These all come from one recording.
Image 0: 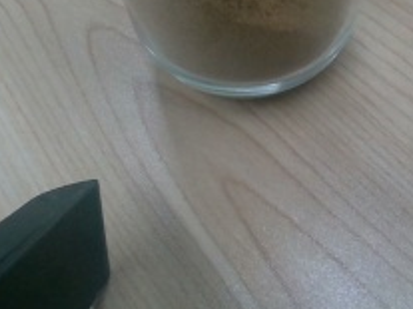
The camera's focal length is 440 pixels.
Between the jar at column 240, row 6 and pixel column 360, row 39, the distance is 2.1 inches.
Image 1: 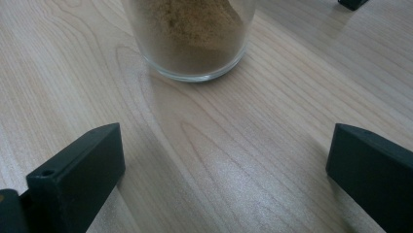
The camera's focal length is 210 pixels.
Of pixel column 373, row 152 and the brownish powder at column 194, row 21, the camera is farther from the brownish powder at column 194, row 21.
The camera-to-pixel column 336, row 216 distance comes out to 3.7 inches.
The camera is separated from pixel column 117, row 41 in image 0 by 5.8 inches.
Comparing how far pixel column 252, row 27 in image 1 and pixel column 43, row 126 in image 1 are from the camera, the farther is pixel column 252, row 27 in image 1.
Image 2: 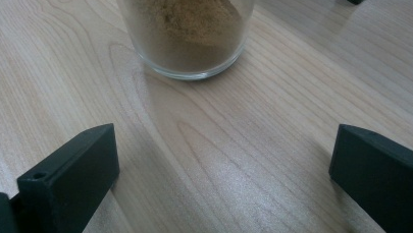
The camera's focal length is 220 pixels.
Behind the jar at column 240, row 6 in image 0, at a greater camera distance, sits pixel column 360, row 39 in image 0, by 1.3 inches.
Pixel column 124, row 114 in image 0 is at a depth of 5.2 inches.
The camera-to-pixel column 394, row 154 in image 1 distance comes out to 2.4 inches.
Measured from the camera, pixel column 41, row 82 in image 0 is 5.6 inches away.
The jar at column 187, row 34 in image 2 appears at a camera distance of 3.8 inches.
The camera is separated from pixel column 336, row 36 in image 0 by 4.7 inches.
